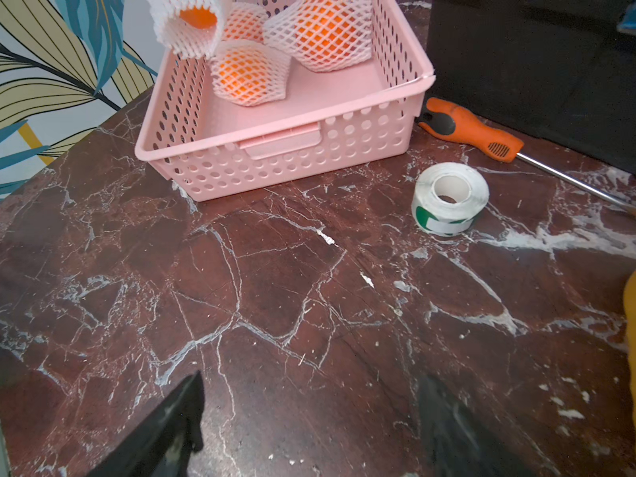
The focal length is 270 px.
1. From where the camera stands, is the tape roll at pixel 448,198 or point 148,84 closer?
the tape roll at pixel 448,198
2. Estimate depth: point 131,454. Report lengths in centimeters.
~6.0 centimeters
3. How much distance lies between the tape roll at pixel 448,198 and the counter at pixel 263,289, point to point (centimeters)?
~17.6 centimeters
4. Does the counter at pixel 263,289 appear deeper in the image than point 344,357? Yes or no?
yes
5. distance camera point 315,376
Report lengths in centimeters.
~20.2 centimeters
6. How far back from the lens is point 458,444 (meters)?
~0.072 meters
